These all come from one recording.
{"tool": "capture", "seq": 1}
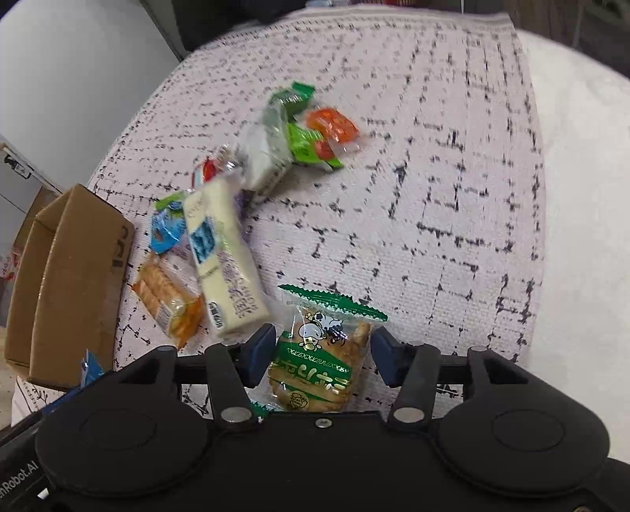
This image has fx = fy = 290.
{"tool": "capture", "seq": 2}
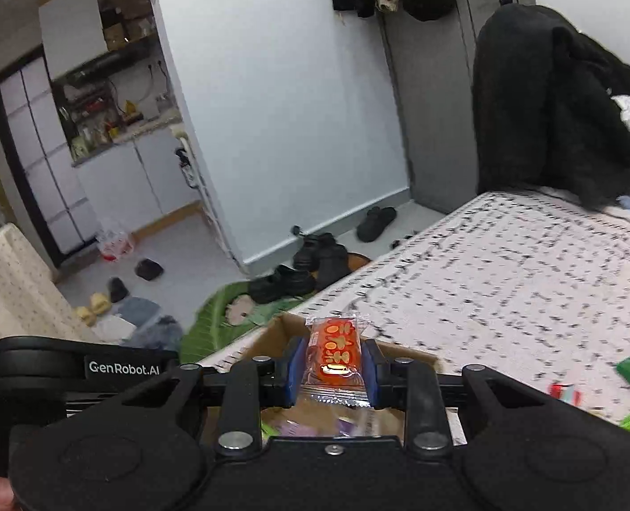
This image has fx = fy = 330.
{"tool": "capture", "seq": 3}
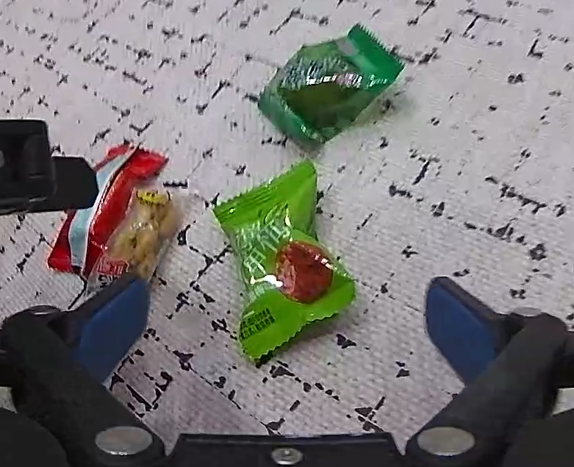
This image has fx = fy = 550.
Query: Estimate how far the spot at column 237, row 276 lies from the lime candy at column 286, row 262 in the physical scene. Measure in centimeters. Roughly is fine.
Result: 4 centimetres
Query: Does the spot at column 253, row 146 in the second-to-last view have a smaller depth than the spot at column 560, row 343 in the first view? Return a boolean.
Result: false
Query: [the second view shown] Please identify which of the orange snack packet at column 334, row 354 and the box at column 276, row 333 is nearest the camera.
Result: the orange snack packet
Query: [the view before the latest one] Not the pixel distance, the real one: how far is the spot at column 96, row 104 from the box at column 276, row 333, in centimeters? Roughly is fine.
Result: 278 centimetres
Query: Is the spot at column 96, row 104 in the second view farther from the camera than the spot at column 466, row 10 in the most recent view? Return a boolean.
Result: true
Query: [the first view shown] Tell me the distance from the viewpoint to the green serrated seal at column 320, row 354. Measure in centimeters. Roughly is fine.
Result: 13 centimetres
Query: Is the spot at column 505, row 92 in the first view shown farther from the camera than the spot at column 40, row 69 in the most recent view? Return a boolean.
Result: false
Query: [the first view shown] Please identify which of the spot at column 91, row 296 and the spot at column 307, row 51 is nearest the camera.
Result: the spot at column 91, row 296
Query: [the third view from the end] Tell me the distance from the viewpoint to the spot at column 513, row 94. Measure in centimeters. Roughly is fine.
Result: 22 centimetres
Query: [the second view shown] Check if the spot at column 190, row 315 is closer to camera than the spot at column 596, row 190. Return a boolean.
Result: false
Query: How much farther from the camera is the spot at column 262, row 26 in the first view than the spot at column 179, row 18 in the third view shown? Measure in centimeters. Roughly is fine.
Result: 11 centimetres
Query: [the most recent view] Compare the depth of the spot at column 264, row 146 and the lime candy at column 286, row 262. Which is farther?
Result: the spot at column 264, row 146
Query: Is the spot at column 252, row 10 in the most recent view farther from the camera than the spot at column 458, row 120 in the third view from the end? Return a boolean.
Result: true
